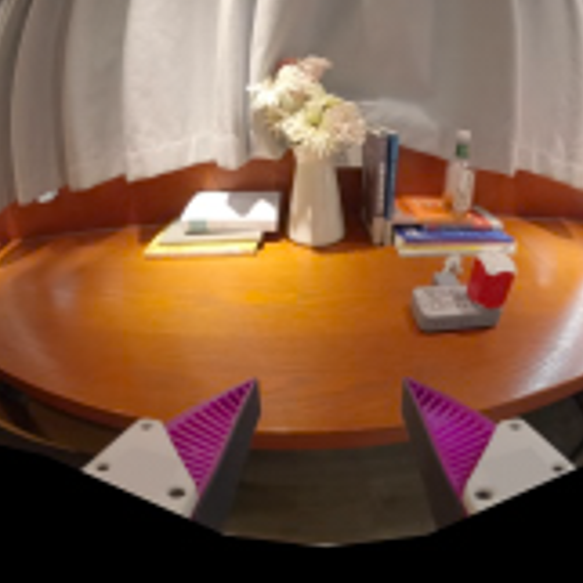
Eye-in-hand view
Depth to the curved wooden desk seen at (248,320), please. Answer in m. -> About 0.493 m from the camera.
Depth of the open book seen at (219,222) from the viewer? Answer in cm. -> It's roughly 68.7 cm from the lens.
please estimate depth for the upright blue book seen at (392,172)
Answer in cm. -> Depth: 56.8 cm.
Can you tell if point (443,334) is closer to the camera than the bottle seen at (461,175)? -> yes
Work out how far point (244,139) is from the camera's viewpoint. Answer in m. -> Somewhere near 0.592 m.
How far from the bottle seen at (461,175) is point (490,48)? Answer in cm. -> Roughly 33.8 cm in a straight line.
